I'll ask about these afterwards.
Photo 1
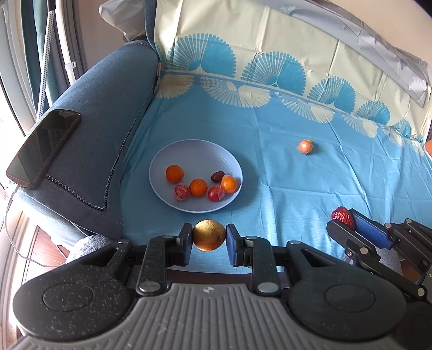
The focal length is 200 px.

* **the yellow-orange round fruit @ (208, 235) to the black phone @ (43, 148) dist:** 11.3 inches
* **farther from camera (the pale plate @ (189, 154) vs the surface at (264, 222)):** the pale plate @ (189, 154)
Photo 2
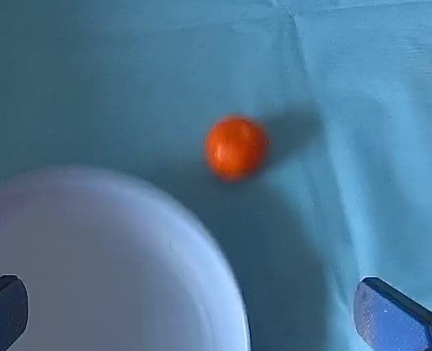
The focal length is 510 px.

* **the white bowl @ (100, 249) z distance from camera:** 11.0 inches
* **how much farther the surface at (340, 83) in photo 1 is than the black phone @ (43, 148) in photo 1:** 17.2 inches
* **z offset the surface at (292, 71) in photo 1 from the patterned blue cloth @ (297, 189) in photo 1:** 8.1 inches
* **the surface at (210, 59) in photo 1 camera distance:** 25.1 inches
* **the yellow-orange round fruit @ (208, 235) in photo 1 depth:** 5.3 inches
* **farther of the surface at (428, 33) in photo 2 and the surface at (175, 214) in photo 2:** the surface at (428, 33) in photo 2
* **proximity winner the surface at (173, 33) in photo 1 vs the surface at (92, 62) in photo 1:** the surface at (173, 33) in photo 1
